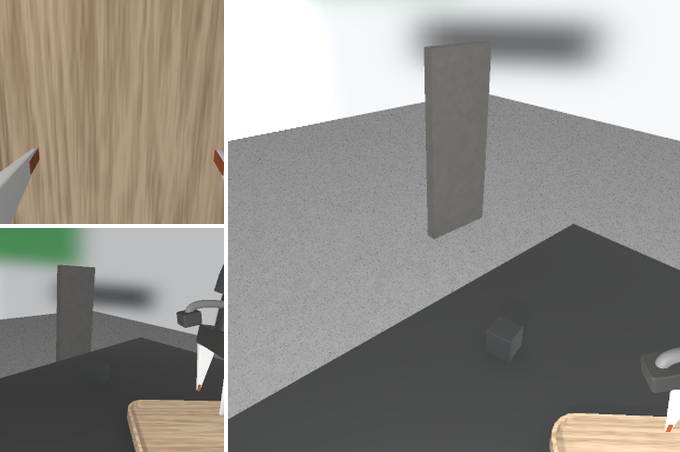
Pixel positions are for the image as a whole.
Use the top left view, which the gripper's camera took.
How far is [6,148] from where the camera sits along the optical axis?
0.262 m

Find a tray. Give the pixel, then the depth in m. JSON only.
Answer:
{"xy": [126, 101], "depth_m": 0.246}

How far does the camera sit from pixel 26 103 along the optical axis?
25.1cm

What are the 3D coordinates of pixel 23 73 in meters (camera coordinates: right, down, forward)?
(-0.067, -0.029, 0.245)

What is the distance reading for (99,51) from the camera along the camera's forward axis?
0.237 m

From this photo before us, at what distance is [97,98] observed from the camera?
24.7cm

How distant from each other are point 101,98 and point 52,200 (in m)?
0.099

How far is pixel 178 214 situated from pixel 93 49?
0.156m

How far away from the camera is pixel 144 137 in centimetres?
25.3

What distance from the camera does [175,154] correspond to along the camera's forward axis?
25.6cm

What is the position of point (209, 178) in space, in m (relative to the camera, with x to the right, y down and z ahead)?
(0.082, 0.055, 0.260)

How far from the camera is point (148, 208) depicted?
0.888ft

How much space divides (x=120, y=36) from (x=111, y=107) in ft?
0.181

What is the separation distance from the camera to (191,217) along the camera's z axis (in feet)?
0.888
